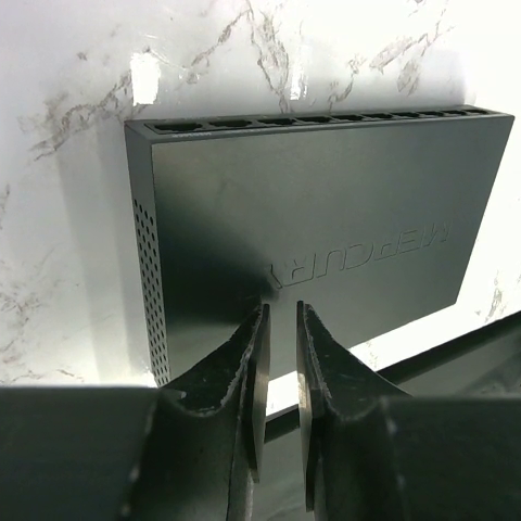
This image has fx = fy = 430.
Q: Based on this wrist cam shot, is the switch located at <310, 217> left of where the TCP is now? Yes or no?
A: no
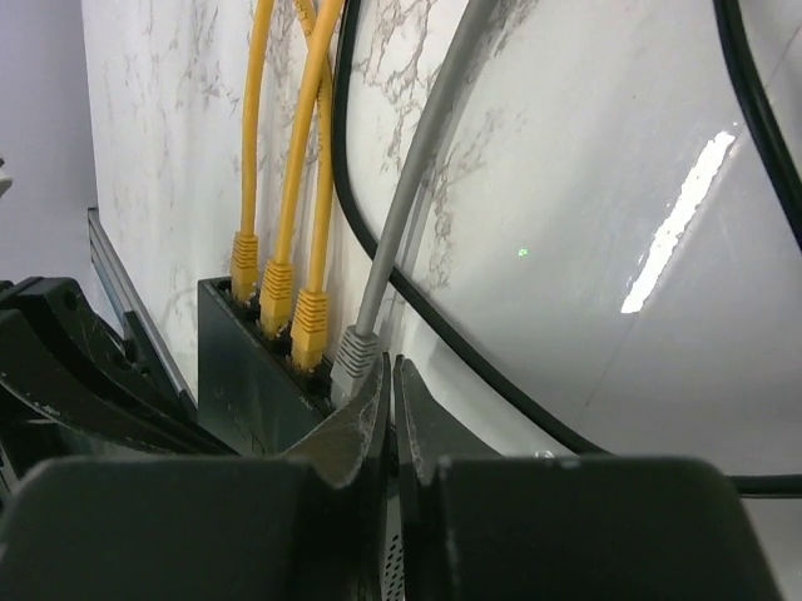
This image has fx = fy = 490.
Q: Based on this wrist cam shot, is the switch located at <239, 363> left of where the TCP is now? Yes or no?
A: yes
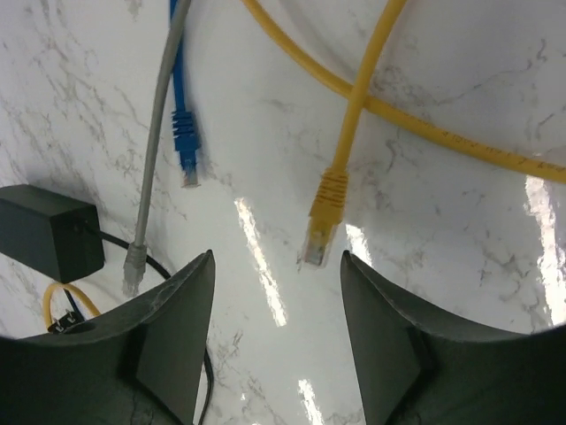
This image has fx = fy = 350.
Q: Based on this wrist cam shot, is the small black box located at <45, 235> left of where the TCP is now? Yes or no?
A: yes
